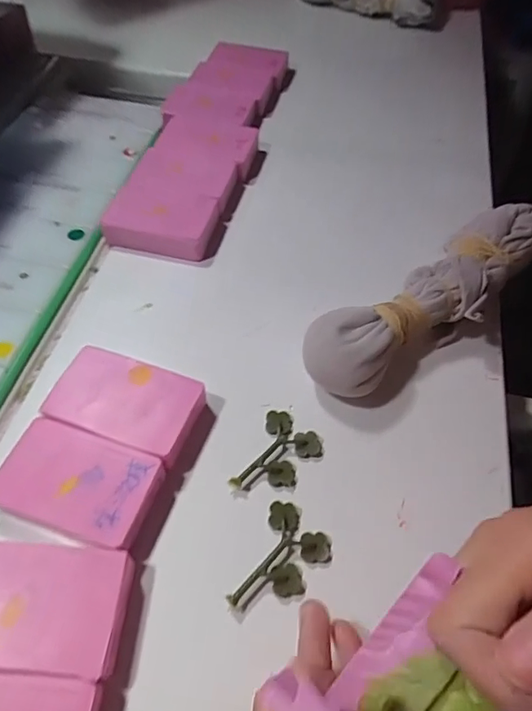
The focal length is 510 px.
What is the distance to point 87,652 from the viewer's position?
0.190 metres

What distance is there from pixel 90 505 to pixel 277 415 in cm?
9.9

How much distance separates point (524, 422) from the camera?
1.098 ft

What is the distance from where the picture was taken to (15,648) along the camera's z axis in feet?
0.620

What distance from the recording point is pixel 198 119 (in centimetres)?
39.8

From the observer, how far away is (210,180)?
357 mm

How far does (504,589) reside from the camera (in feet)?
0.494

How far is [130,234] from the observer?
1.089 feet

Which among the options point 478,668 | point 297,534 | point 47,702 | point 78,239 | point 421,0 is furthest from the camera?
point 421,0

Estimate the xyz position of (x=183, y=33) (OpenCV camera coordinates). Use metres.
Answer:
(-0.108, -0.420, 0.663)

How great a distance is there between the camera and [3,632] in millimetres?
192

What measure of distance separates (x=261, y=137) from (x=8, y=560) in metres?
0.340

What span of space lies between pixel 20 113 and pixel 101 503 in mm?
355

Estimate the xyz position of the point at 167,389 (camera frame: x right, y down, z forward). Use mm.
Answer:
(-50, 17, 256)

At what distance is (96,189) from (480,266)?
26.0 cm

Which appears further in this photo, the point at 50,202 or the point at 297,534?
the point at 50,202

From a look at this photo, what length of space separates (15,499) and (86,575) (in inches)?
1.96

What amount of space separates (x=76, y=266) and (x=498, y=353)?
26.3 cm

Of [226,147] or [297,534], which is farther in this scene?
[226,147]

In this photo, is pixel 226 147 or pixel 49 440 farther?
pixel 226 147

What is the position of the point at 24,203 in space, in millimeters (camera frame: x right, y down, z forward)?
(-166, -105, 350)

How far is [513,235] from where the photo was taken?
291 millimetres

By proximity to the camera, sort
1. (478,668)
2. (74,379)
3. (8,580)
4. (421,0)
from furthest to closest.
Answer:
(421,0)
(74,379)
(8,580)
(478,668)
